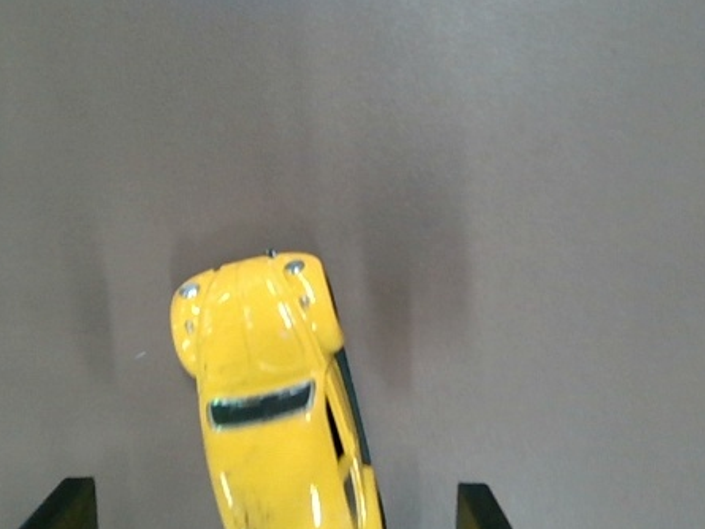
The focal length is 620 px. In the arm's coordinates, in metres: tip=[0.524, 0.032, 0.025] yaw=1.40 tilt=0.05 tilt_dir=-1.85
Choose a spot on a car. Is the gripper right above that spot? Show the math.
Car: pixel (276, 422)
Where the gripper would land: (282, 492)
Offset right in the image ≈ -0.001 m
Offset up in the image ≈ 0.019 m
Image right, in the arm's axes = (cos(yaw), sin(yaw)) = (cos(1.40), sin(1.40)) = (0.170, 0.985)
Image up, in the arm's axes = (-sin(yaw), cos(yaw)) = (-0.985, 0.170)
Move = offset right * image right + offset up * image up = -0.001 * (0.170, 0.985) + 0.019 * (-0.985, 0.170) = (-0.019, 0.002) m
Target = tip + move = (0.524, 0.032) + (-0.019, 0.002) = (0.505, 0.034) m
Length of the move = sqrt((-0.019)^2 + 0.002^2) = 0.019 m
Lined up (within 0.02 m)? 0.019 < 0.02, so yes
